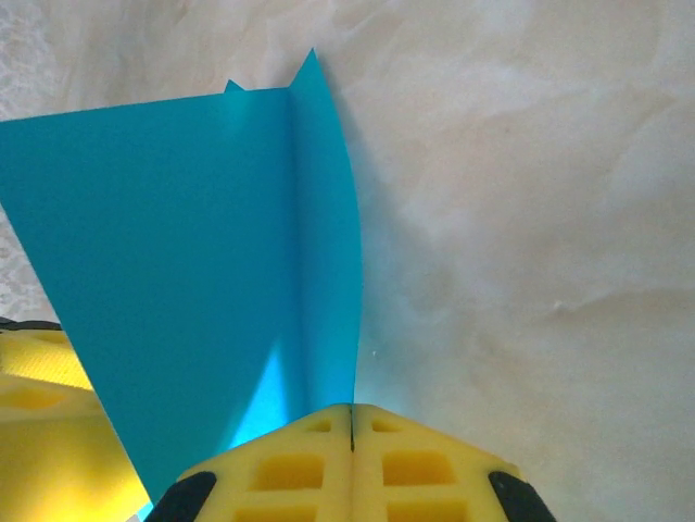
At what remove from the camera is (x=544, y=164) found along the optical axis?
0.078 meters

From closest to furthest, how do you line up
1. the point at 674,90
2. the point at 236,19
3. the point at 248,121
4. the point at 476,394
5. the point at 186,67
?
the point at 674,90
the point at 476,394
the point at 248,121
the point at 236,19
the point at 186,67

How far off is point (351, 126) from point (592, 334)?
7.1 cm

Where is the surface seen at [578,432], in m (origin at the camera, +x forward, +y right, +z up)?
(0.075, 0.041, -0.030)

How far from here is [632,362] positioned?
70 mm

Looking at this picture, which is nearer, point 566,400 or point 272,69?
point 566,400

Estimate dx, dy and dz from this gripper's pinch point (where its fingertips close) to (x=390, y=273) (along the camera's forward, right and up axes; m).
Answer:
(0.008, 0.009, 0.033)

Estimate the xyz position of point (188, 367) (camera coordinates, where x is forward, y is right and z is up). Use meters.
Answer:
(0.100, -0.038, -0.024)

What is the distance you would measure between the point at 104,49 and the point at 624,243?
0.243m

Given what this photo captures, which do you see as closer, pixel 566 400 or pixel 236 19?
pixel 566 400

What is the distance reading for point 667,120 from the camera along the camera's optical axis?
0.216 feet

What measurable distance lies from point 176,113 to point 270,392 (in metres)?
0.073

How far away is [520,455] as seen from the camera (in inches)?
3.23

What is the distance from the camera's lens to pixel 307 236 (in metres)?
0.115

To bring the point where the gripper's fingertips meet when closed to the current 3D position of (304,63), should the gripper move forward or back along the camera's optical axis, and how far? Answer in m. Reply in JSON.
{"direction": "forward", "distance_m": 0.023}

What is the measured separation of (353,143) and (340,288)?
3.7 cm

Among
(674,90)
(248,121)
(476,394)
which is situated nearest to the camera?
(674,90)

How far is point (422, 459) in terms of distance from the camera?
0.071 metres

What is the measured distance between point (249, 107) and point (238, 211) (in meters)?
0.028

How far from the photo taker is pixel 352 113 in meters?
0.107

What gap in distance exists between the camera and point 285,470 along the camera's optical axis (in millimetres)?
71

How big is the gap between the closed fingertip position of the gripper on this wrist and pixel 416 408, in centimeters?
1.6

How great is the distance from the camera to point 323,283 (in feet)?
0.365

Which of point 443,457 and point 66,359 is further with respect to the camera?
point 66,359

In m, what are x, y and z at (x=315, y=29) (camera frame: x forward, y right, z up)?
(0.115, -0.009, 0.064)

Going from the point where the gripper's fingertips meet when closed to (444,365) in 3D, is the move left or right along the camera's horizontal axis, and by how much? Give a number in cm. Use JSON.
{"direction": "right", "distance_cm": 2.0}
